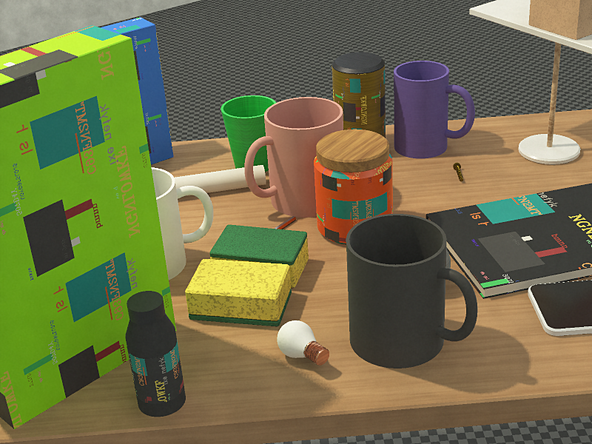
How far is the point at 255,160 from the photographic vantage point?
118.5 cm

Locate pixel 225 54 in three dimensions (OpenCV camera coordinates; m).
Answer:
(-0.247, -0.586, 3.311)

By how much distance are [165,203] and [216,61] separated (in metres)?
2.36

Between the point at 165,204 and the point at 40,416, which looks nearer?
the point at 40,416

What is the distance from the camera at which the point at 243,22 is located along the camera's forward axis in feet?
11.79

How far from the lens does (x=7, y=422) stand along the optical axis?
0.82 m

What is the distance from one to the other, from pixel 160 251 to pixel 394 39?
8.528ft

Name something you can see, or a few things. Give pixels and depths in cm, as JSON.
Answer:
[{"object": "can", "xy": [360, 91], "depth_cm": 116.6}, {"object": "cup", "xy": [246, 126], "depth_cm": 115.4}]

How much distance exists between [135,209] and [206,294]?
0.13m

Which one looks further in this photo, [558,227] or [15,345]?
[558,227]

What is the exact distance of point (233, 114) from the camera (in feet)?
3.94

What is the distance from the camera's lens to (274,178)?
43.08 inches

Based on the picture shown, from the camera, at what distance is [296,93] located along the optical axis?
9.760 ft

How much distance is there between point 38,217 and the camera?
76.1 centimetres

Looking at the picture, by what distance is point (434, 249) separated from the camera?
2.838ft

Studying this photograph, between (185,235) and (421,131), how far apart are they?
0.35 meters

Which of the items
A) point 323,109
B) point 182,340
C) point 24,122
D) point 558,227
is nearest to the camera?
point 24,122

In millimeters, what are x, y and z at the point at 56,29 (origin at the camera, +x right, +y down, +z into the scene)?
(-900, -722, 3562)
